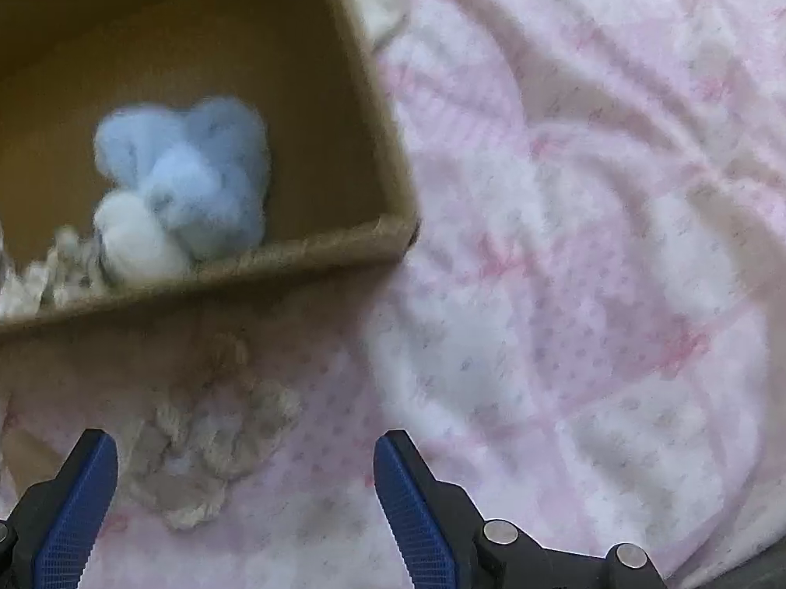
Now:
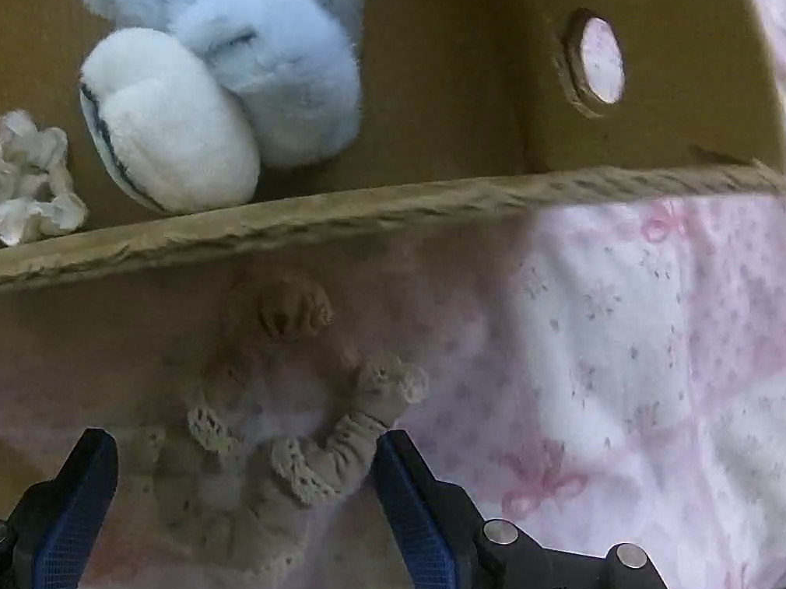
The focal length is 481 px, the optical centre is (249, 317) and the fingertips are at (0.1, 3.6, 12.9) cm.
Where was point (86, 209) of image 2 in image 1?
[109, 291]
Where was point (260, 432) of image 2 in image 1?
[205, 428]
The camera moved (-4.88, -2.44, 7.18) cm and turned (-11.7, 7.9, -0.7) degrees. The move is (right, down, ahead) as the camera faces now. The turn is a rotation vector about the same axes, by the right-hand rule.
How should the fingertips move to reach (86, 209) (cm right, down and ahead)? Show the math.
In image 1: (109, 291)
Lens distortion: small
With the camera's turn undone = (109, 291) rotated by (11.7, -7.9, 0.7) degrees = (28, 183)
Shift in x = 28 − 86 = -58 px
Pixels from centre = 28 − 249 = -221 px
Depth = (focal length × move right − pixels from centre × move ahead) / shift = (481 × (-4.88) − (-221) × 7.18) / (-58) = (-2347.28 − (-1586.78)) / (-58) = -760.5 / (-58) = 13.1 cm
Right of the camera ≈ -4.7 cm
Down from the camera ≈ -3.1 cm
From the fingertips = (right, down, depth) − fingertips = (-4.7, -3.1, 13.1) − (0.1, 3.6, 12.9) = (-4.8, -6.7, 0.2) cm
If I closed now, would that point be between the fingertips? no
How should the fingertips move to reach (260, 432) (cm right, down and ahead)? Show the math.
In image 1: (205, 428)
Lens distortion: small
With the camera's turn undone = (205, 428) rotated by (11.7, -7.9, 0.7) degrees = (138, 328)
Shift in x = 138 − 260 = -122 px
Pixels from centre = 138 − 249 = -111 px
Depth = (focal length × move right − pixels from centre × move ahead) / shift = (481 × (-4.88) − (-111) × 7.18) / (-122) = (-2347.28 − (-796.98)) / (-122) = -1550.3 / (-122) = 12.7 cm
Right of the camera = (x − centre x) × depth / focal length = (260 − 249) × 12.7 / 481 = 0.3 cm
Down from the camera = (y − centre y) × depth / focal length = (432 − 317) × 12.7 / 481 = 3.0 cm
From the fingertips = (right, down, depth) − fingertips = (0.3, 3.0, 12.7) − (0.1, 3.6, 12.9) = (0.2, -0.6, -0.2) cm
If I closed now, would that point be between the fingertips? yes
